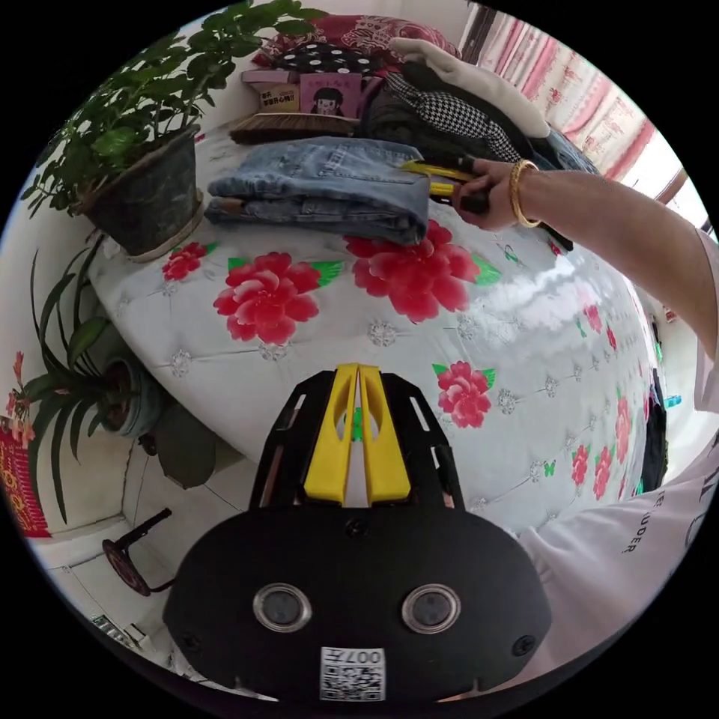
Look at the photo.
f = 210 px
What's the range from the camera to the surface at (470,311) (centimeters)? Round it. 29
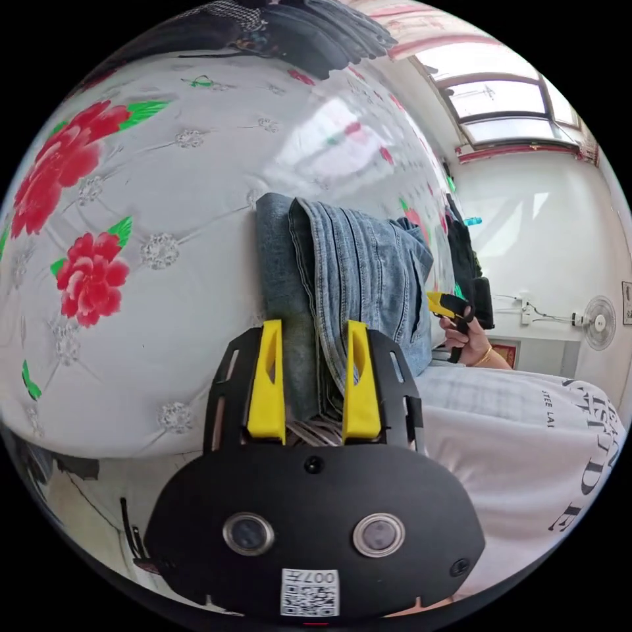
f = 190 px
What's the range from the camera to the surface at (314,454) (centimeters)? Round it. 5
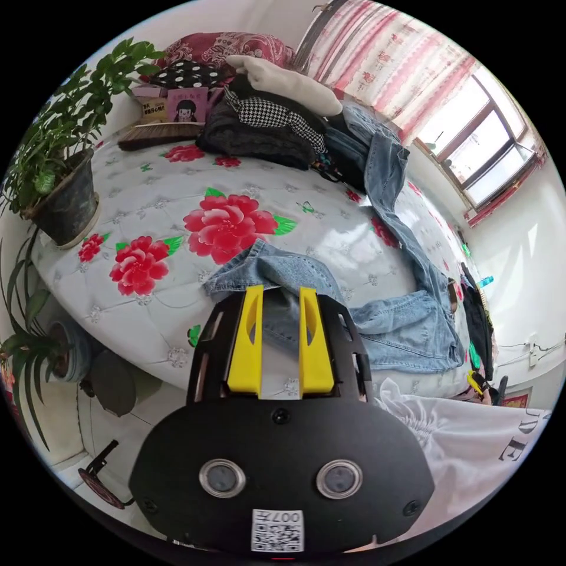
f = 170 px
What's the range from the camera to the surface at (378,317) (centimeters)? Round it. 34
